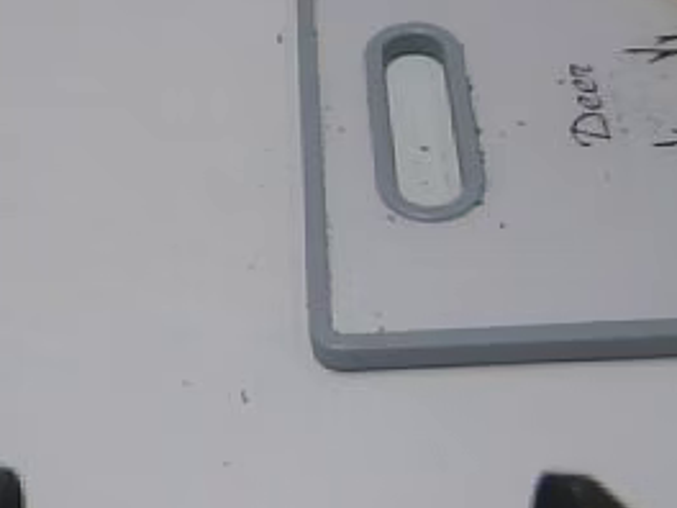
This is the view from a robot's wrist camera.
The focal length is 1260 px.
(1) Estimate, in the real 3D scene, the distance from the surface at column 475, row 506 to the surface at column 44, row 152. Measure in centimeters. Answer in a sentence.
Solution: The surface at column 475, row 506 and the surface at column 44, row 152 sit about 22.7 centimeters from each other.
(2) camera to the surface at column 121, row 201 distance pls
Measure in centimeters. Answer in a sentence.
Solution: Measured from the camera, the surface at column 121, row 201 is 48.1 centimeters away.
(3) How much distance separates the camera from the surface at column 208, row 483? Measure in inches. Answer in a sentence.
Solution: The distance between the lens and the surface at column 208, row 483 is 15.7 inches.
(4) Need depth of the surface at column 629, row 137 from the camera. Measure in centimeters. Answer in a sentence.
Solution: The surface at column 629, row 137 sits 48.3 centimeters from the camera.
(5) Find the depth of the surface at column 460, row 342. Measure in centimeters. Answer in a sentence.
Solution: In camera coordinates, the surface at column 460, row 342 has a depth of 42.4 centimeters.
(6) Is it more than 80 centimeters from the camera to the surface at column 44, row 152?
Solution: no
